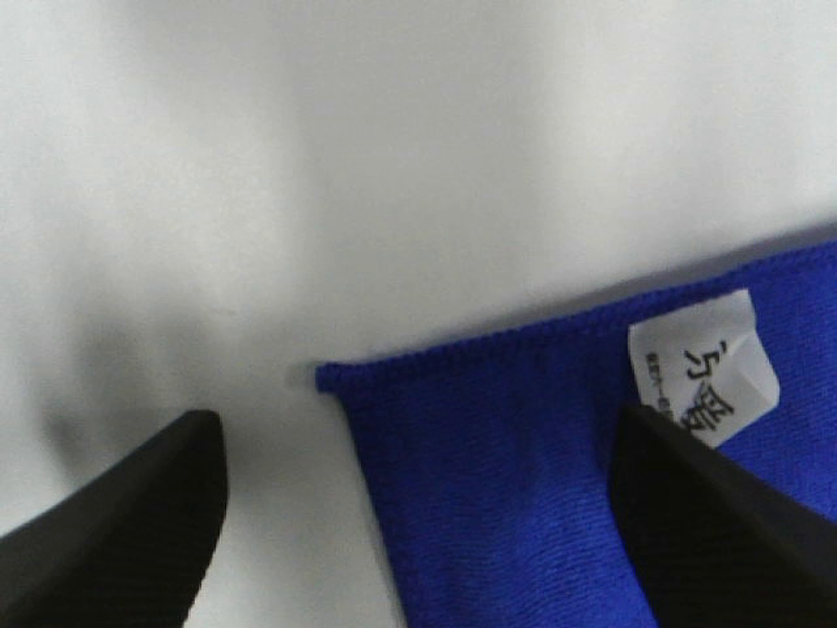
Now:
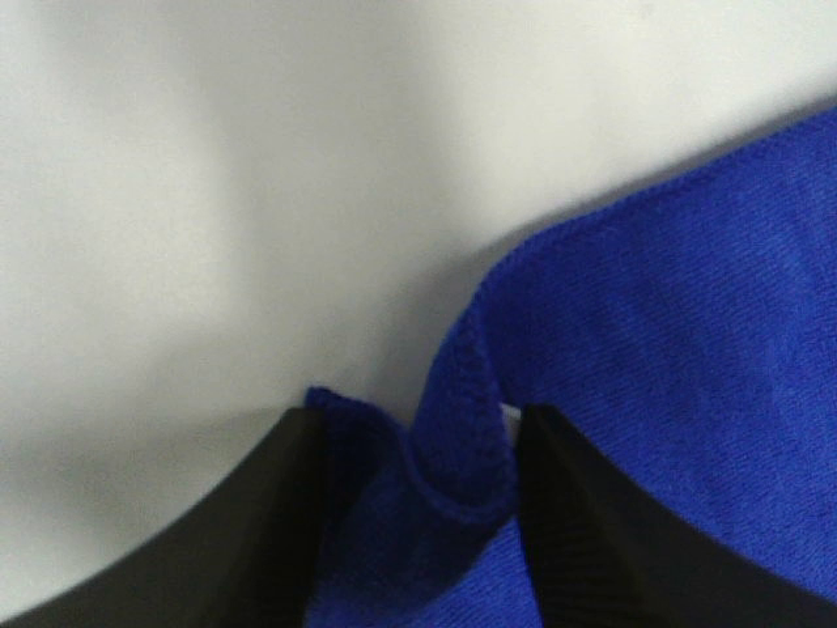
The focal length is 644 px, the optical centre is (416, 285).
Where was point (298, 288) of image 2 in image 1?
[653, 242]
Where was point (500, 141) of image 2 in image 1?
out of view
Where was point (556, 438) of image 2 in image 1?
on the gripper
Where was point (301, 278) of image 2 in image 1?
[658, 233]
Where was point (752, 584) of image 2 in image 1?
on the gripper
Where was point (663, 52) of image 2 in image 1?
out of view
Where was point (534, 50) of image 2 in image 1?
out of view
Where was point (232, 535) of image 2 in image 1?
on the gripper
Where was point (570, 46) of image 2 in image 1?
out of view
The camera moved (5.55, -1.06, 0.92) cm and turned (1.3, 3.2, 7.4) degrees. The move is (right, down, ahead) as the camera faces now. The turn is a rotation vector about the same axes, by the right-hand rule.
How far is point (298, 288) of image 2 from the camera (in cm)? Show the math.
Match in image 1: (653, 242)
Lens distortion: small
With the camera's turn undone = (653, 242) rotated by (-1.3, -3.2, -7.4) degrees = (606, 230)
Disparity in x = 606 - 298 = 308 px
Pixels from centre = 606 - 416 = 190 px
Depth = (focal length × move right - pixels from centre × move ahead) / disparity = (644 × 5.55 - 190 × 0.92) / 308 = (3574.2 - 174.8) / 308 = 3399.4 / 308 = 11.0 cm
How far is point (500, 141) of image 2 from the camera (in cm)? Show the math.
Match in image 1: out of view, so can't triangulate
Depth ≈ 11.4 cm
